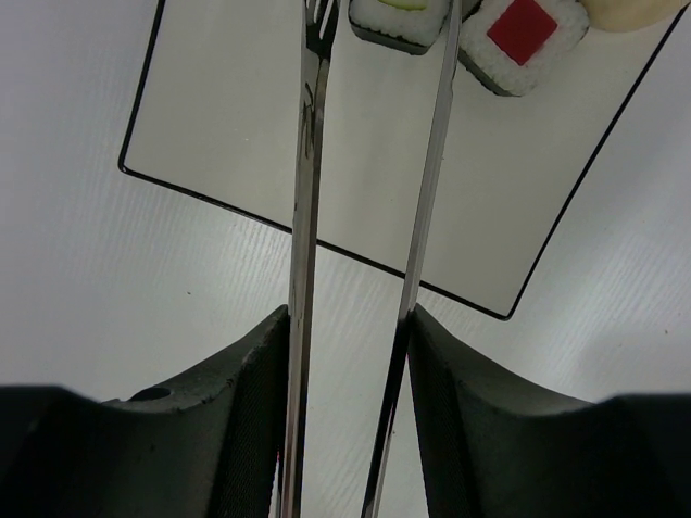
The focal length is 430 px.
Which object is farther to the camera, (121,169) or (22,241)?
(22,241)

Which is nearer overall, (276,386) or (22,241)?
(276,386)

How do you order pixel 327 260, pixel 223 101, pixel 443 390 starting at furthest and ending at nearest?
pixel 327 260, pixel 223 101, pixel 443 390

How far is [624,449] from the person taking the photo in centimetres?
3.5

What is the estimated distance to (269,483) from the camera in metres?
0.11

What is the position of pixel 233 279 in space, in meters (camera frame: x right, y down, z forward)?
(-0.066, 0.012, 0.251)

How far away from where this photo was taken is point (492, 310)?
0.808 feet

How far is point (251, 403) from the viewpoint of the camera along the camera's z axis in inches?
3.49

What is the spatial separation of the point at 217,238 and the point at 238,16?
113 mm

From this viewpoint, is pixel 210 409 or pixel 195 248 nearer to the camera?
pixel 210 409

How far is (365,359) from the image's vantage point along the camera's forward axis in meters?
0.26

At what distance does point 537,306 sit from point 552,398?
19.2cm

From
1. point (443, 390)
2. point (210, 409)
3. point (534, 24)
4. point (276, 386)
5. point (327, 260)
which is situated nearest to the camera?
point (210, 409)

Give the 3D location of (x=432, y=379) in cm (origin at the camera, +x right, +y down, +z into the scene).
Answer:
(2.0, 2.8, 9.9)

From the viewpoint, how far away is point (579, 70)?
0.20 m

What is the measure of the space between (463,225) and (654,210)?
10.3 cm

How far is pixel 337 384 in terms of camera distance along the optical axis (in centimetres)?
27.1

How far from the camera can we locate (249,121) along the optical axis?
0.709 ft

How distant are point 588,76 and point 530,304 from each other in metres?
0.12

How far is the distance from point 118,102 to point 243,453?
0.674 ft

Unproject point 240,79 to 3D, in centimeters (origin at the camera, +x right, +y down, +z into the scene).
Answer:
(-5.2, -8.8, 21.0)

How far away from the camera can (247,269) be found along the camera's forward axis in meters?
0.25

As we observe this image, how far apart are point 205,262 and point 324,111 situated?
0.358 ft
